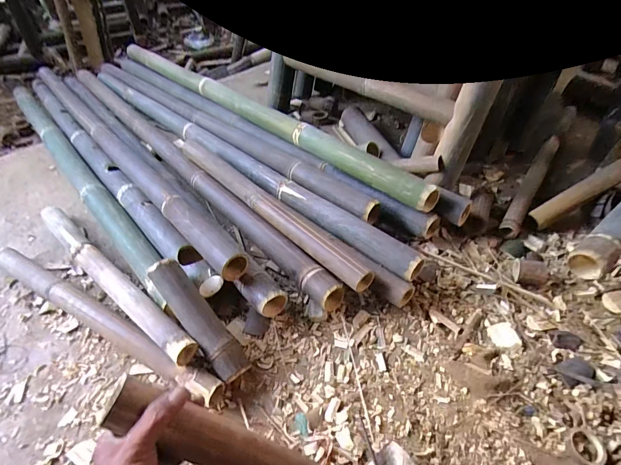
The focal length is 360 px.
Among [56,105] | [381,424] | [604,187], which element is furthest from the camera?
[56,105]

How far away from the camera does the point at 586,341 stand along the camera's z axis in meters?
0.649

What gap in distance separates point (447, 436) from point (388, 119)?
958 millimetres

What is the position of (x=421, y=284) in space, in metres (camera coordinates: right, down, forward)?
(0.230, 0.108, 0.756)

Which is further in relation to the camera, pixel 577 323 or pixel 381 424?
pixel 577 323

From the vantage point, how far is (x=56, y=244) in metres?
0.877

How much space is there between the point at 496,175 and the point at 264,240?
2.161ft

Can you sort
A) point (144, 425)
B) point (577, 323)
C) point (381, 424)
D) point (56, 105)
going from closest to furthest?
point (144, 425) → point (381, 424) → point (577, 323) → point (56, 105)

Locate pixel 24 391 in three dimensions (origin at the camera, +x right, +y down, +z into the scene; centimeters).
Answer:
(-50.8, 28.2, 64.7)

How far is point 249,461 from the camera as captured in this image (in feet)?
1.315

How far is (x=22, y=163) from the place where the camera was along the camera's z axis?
1172 mm

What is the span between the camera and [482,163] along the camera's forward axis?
1025mm

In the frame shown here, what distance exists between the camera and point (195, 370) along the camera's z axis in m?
0.622

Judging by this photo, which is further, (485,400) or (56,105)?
(56,105)

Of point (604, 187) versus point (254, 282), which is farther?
point (604, 187)

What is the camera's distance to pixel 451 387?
24.29 inches

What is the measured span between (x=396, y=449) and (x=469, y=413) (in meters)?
0.149

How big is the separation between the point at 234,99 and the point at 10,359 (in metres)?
0.878

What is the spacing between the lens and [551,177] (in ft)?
3.259

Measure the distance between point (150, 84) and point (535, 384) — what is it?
1.500m

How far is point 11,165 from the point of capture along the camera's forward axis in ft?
3.783

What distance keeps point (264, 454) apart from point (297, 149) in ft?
2.456

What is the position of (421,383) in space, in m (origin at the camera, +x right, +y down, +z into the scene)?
(0.192, 0.259, 0.628)
